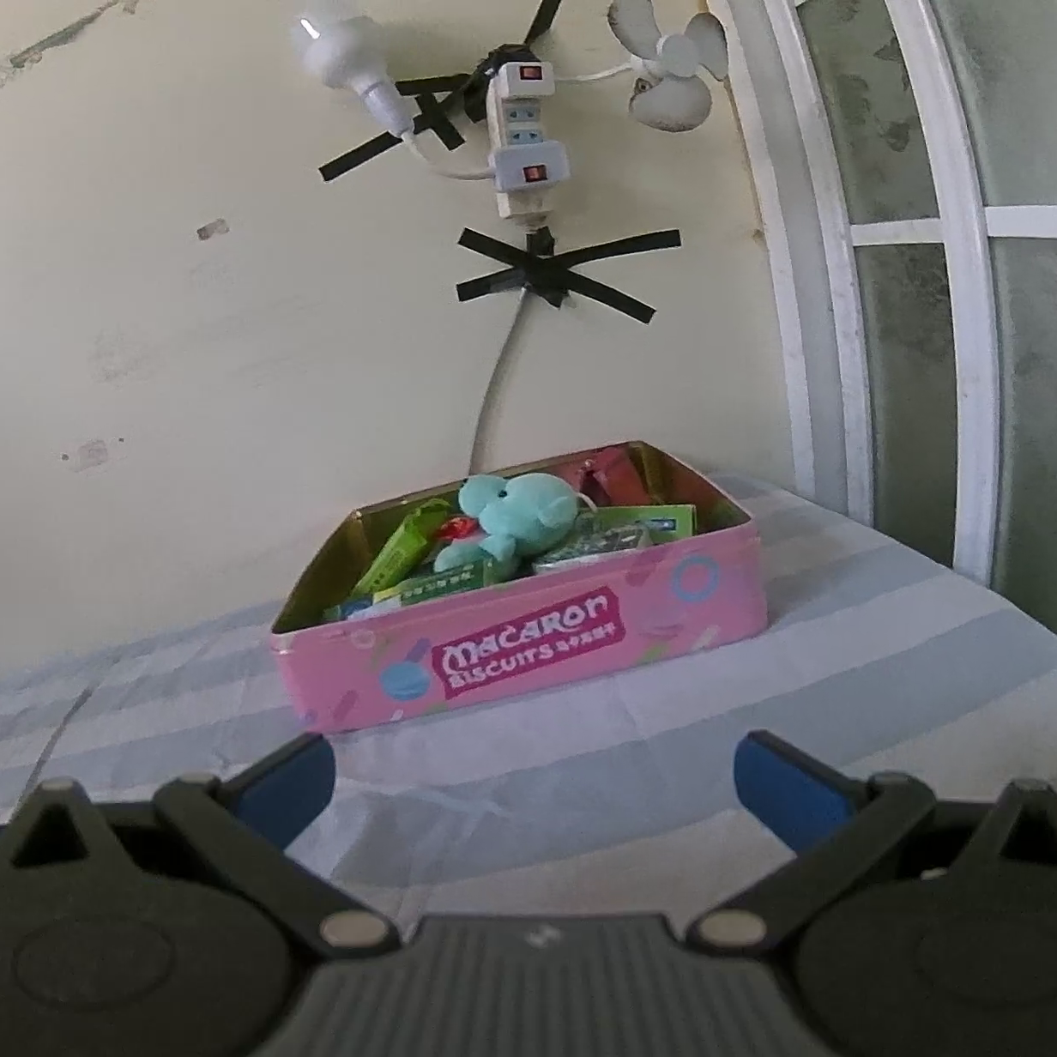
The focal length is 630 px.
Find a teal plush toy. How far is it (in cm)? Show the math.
Position in the image: (528, 513)
Edges: (506, 480), (506, 570)
Size in pixels = 570 - 480 = 90 px
Actual size ≈ 6.4 cm
Depth = focal length × actual size / size in pixels = 630 × 6.4 / 90 = 44.8 cm
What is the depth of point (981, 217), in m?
0.318
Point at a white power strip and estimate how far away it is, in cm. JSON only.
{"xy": [528, 164], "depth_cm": 46.4}
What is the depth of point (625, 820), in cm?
26.4
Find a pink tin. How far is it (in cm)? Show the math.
Position in the image: (519, 637)
Edges: (271, 637), (756, 529)
Size in pixels = √((756 - 271)² + (637 - 529)²) = 497 px
Actual size ≈ 29.0 cm
Depth = focal length × actual size / size in pixels = 630 × 29.0 / 497 = 36.8 cm
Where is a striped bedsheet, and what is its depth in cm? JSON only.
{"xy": [591, 795], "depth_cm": 28.2}
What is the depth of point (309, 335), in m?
0.542
